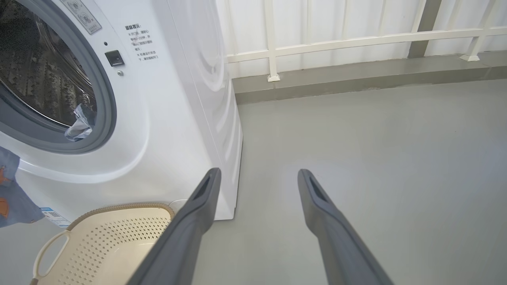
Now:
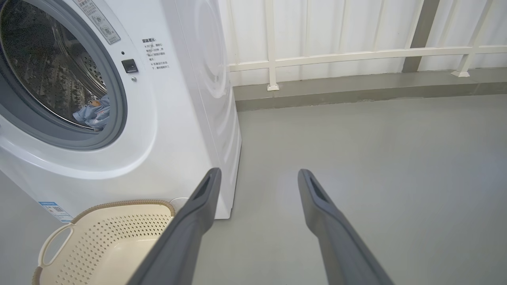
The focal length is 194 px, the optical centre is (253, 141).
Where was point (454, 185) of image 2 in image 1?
[469, 176]
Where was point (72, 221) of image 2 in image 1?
[68, 228]
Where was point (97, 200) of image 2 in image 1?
[94, 204]
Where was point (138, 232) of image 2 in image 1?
[138, 236]
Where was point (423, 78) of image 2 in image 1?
[430, 63]
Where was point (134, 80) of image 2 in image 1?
[120, 74]
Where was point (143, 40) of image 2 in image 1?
[126, 27]
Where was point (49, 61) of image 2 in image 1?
[35, 59]
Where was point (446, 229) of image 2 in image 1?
[464, 224]
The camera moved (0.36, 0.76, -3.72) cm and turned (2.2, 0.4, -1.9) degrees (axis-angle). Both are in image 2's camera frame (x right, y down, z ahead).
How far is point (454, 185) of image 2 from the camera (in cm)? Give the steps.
Same point in image 1: (469, 176)
Lens distortion: too large to triangulate
Estimated depth ≈ 57.6 cm
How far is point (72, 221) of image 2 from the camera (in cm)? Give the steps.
Same point in image 1: (68, 228)
Lens distortion: too large to triangulate
Estimated depth ≈ 47.6 cm
